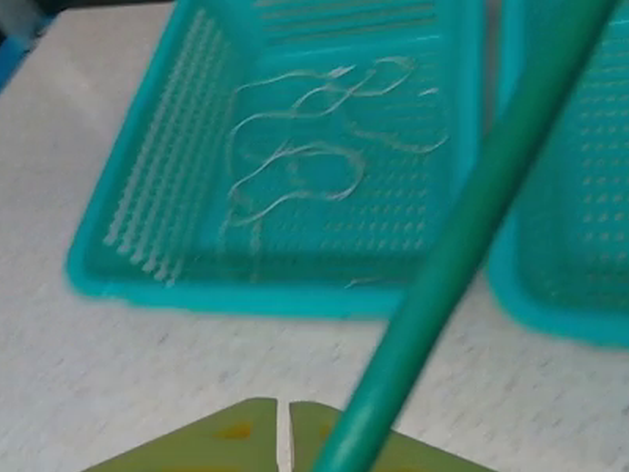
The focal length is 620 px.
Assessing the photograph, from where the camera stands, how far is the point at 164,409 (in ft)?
1.45

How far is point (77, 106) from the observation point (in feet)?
2.22

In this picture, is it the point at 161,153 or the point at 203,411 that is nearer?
the point at 203,411

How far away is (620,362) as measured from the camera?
37.2 centimetres

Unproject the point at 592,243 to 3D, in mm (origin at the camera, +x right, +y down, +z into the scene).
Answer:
(180, 4, 411)

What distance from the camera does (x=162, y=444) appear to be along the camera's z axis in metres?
0.08

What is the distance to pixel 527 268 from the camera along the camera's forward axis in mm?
333

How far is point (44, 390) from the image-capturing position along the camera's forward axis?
0.48 meters

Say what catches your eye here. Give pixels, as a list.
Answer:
- green cable [511, 132]

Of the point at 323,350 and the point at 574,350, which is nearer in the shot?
the point at 574,350

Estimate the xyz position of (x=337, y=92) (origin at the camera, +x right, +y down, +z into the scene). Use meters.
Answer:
(0.020, -0.130, 0.554)

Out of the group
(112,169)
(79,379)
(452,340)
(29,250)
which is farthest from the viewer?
(29,250)

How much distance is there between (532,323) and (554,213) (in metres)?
0.15

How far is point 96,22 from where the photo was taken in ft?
2.50

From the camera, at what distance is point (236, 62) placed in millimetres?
583

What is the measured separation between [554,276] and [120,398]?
316 millimetres

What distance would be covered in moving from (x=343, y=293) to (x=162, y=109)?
24.9cm

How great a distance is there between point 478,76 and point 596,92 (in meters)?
0.14
